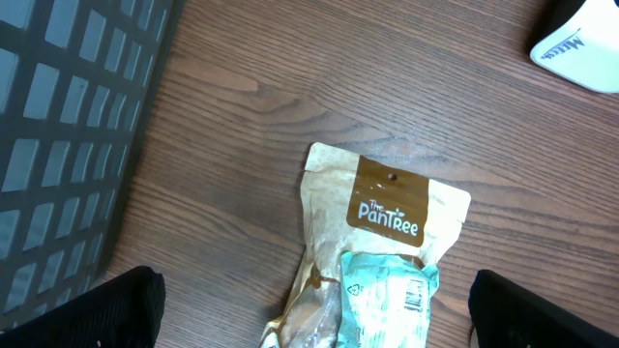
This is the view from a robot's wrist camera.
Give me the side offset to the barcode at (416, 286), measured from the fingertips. 8.1 centimeters to the right
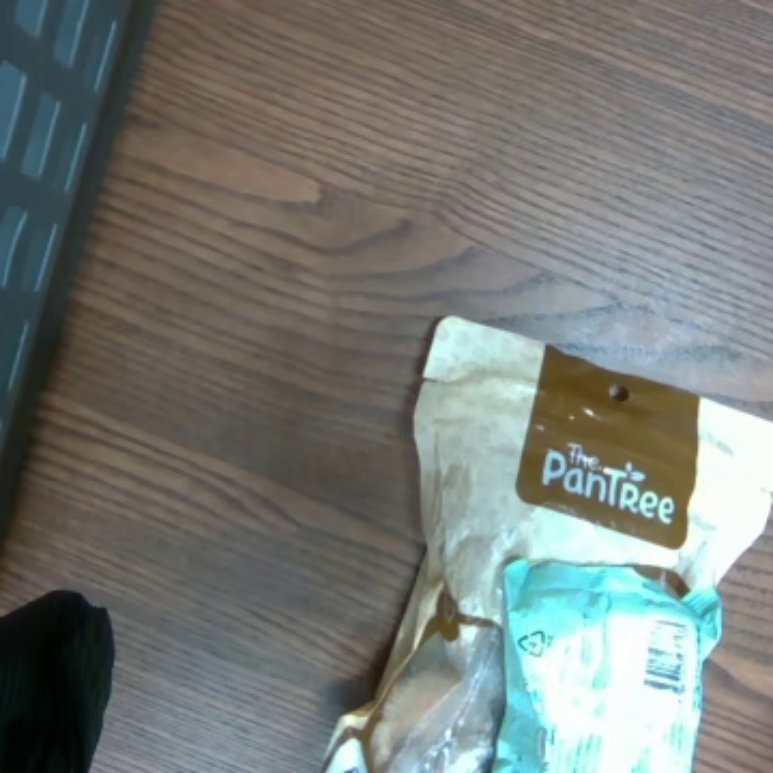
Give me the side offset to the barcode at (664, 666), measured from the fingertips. 7.8 centimeters to the right
